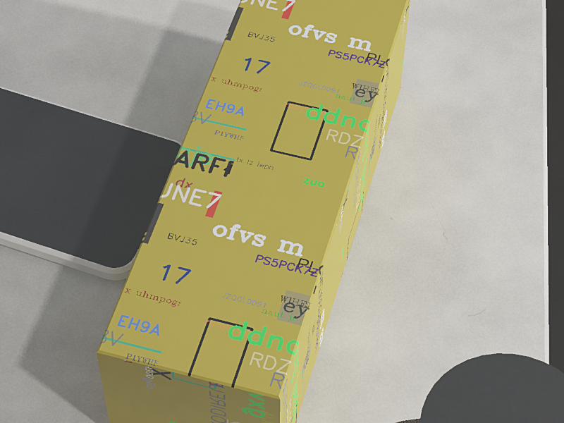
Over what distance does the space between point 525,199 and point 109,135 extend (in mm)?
185

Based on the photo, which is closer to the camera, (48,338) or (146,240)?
(146,240)

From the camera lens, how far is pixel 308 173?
23.14 inches

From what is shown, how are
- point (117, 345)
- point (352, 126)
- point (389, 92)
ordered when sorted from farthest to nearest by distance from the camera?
1. point (389, 92)
2. point (352, 126)
3. point (117, 345)

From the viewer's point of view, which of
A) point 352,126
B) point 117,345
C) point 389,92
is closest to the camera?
point 117,345

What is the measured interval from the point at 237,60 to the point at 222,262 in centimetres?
9.9

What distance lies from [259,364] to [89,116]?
0.606 feet

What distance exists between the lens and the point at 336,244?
1.938 feet

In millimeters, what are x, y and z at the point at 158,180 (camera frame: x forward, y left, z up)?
(655, 53, 13)

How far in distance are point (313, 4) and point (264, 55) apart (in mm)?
35

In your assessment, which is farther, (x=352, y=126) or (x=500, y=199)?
(x=500, y=199)

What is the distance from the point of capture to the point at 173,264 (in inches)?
22.17

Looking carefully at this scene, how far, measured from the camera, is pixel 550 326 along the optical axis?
139.7 cm

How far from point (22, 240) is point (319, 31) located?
152 millimetres

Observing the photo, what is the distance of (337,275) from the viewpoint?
61.8 cm

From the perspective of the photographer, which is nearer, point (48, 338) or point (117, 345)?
point (117, 345)

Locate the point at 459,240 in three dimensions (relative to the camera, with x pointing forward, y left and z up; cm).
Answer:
(64.8, -7.6, -1.3)

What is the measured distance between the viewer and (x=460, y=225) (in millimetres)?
653

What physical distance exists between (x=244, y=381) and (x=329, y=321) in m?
0.097

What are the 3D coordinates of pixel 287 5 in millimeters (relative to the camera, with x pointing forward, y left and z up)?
(639, -3, 87)

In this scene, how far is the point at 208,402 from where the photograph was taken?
54.9 cm

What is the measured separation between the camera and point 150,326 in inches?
21.55

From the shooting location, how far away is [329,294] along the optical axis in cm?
60.7
